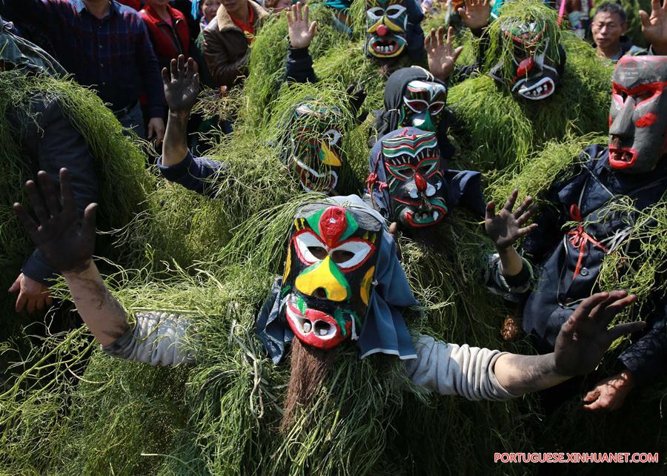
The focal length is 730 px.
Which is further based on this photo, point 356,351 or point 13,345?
point 13,345

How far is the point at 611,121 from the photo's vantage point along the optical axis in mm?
3109

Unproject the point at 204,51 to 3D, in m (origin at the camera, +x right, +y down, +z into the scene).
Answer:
(-0.85, -1.23, 4.84)

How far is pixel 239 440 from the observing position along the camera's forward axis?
2.49 metres

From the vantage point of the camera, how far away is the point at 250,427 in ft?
8.20

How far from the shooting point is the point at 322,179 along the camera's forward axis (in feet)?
11.2

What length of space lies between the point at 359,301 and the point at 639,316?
1.16m

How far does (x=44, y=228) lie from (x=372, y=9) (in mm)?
2756

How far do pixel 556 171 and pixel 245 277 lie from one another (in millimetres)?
1512

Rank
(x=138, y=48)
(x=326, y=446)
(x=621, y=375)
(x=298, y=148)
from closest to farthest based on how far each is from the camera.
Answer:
(x=326, y=446) < (x=621, y=375) < (x=298, y=148) < (x=138, y=48)

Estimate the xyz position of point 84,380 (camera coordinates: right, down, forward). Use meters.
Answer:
(-0.94, 0.54, 2.76)

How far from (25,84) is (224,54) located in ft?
6.35

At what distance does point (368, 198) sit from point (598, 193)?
1.00 metres

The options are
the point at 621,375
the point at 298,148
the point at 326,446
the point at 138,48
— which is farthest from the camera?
the point at 138,48

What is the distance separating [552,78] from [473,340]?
158 cm

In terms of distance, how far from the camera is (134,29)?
13.4 ft

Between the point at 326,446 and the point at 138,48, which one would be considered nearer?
the point at 326,446

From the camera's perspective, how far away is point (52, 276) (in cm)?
302

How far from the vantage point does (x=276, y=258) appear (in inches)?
113

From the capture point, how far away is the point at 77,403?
2.94 m

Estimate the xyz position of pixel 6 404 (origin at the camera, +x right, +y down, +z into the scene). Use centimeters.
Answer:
(-127, 65, 285)

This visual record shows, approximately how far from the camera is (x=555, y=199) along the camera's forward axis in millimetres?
3270

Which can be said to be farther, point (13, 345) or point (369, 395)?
point (13, 345)
